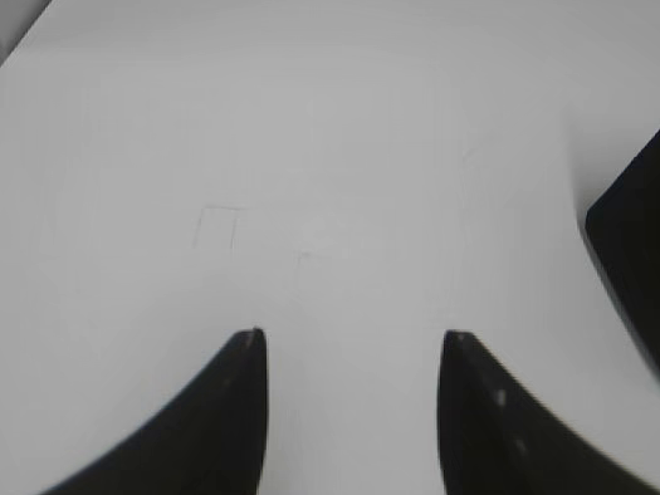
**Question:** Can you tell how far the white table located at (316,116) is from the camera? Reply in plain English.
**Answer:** The distance between the lens and the white table located at (316,116) is 442 millimetres.

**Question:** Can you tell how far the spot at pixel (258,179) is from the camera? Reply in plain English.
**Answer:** The distance between the lens and the spot at pixel (258,179) is 397 millimetres.

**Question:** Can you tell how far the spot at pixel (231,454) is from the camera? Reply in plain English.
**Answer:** The distance between the lens and the spot at pixel (231,454) is 90 millimetres.

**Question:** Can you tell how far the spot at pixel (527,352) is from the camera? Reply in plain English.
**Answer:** The distance between the lens and the spot at pixel (527,352) is 328 millimetres.

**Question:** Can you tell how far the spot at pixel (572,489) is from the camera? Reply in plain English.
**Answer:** The distance between the lens and the spot at pixel (572,489) is 70 millimetres.

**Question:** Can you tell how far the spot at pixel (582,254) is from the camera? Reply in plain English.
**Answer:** The distance between the lens and the spot at pixel (582,254) is 373 millimetres.

